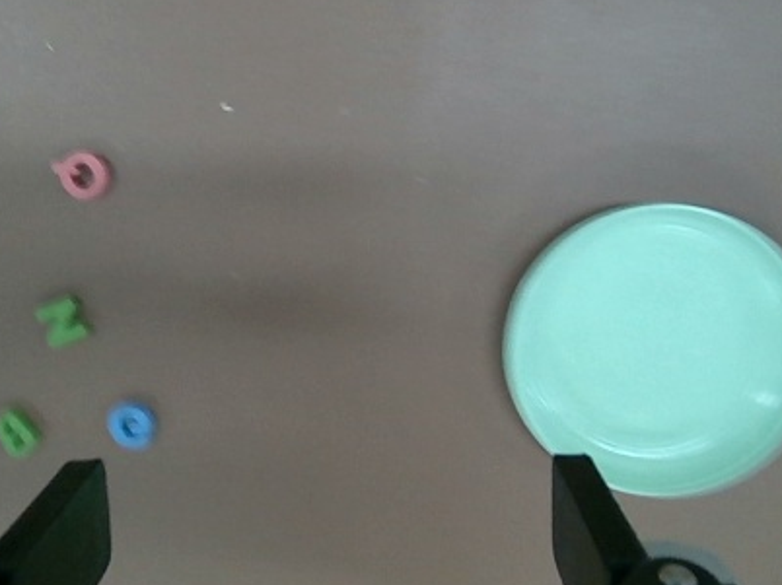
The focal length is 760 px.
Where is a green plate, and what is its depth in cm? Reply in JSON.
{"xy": [668, 333], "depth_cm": 51.0}
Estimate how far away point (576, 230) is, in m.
0.493
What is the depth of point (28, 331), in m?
0.552
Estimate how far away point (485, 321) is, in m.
0.522
